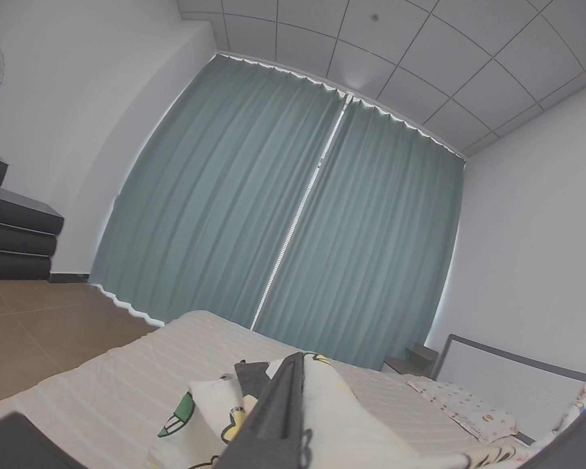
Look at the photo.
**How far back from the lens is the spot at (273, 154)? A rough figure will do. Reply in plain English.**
That's 6 feet.

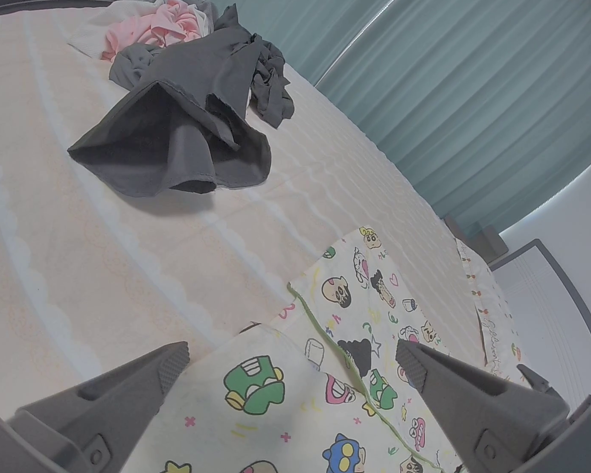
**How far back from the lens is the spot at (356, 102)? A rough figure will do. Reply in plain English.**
That's 4 feet.

